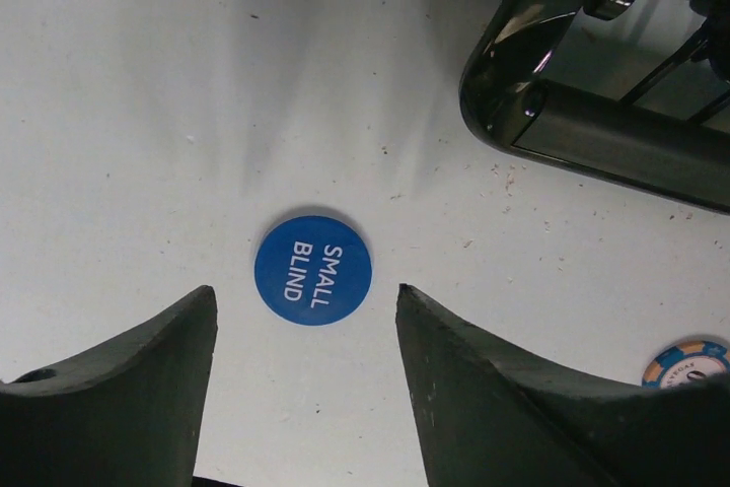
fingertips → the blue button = 34 millimeters
